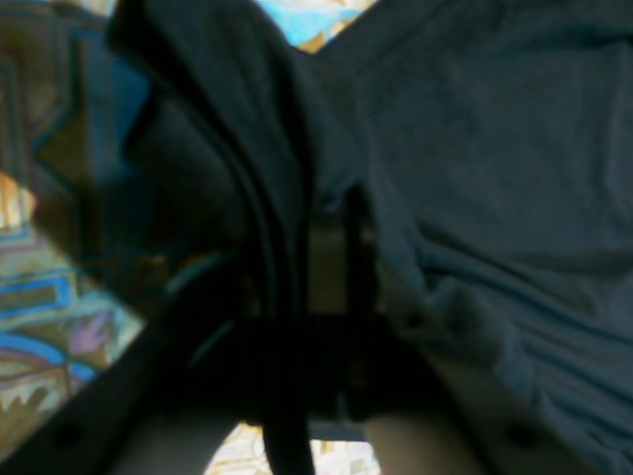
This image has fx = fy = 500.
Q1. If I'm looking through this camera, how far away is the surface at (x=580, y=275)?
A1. Approximately 25.5 cm.

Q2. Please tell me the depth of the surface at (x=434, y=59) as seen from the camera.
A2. Approximately 18.4 cm.

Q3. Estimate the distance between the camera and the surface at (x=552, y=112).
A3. Approximately 22.7 cm.

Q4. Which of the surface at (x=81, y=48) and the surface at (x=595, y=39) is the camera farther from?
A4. The surface at (x=595, y=39).

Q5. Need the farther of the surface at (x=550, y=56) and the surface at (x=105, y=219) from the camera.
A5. The surface at (x=550, y=56).

